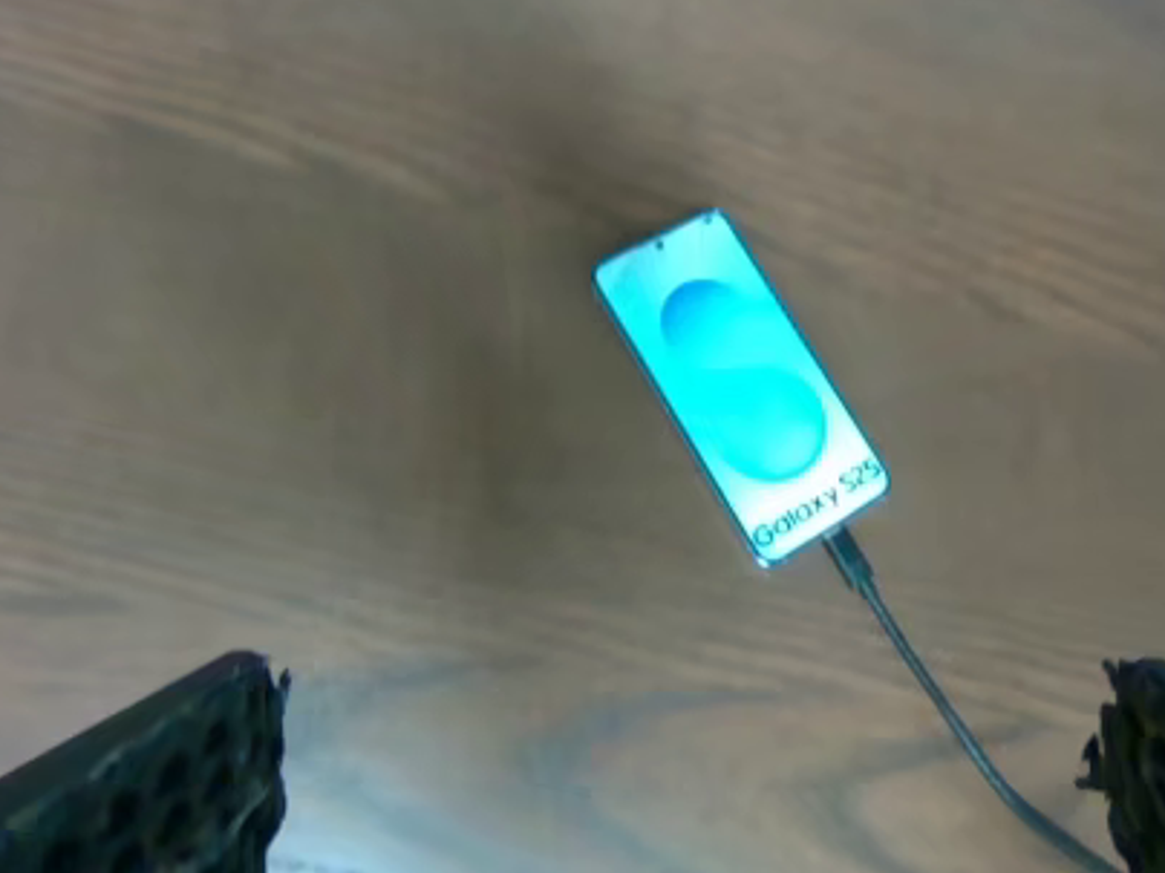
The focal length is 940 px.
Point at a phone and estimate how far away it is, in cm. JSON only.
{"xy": [762, 419], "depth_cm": 39.3}
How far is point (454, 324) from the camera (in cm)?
38.3
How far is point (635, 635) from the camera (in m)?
0.363
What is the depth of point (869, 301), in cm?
43.1
